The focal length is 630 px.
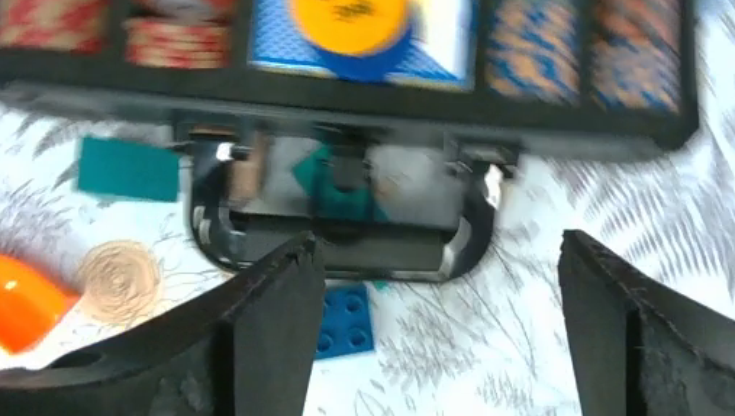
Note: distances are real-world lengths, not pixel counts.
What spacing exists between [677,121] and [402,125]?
0.128m

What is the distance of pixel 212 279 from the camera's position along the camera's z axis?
31.7 centimetres

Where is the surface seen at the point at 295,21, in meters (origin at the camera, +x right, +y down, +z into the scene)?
(-0.030, -0.079, 0.267)

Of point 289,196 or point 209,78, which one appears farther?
point 289,196

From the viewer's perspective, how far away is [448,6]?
272 mm

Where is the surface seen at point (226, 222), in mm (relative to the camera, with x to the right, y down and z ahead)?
(-60, 6, 283)

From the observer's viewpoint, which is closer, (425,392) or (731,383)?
(731,383)

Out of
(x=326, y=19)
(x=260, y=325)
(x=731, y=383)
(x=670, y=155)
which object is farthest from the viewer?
(x=670, y=155)

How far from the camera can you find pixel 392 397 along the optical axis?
1.031ft

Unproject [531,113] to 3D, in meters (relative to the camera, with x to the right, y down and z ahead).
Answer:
(0.074, -0.043, 0.275)

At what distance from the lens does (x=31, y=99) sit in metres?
0.282

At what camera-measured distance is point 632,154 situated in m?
0.289

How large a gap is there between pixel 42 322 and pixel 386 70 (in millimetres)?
192

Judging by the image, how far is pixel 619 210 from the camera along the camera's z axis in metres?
0.330

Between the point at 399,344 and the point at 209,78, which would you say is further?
the point at 399,344

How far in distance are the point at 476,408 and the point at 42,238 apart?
22.4 centimetres

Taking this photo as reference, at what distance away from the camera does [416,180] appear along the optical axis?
12.78 inches

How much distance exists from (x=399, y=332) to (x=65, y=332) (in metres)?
0.155

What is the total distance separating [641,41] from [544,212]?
0.102 meters

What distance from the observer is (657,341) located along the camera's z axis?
0.262 feet

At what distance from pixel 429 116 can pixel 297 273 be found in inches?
6.26

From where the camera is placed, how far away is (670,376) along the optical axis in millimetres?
74

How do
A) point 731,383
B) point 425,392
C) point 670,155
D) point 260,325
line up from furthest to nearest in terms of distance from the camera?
point 425,392 → point 670,155 → point 260,325 → point 731,383
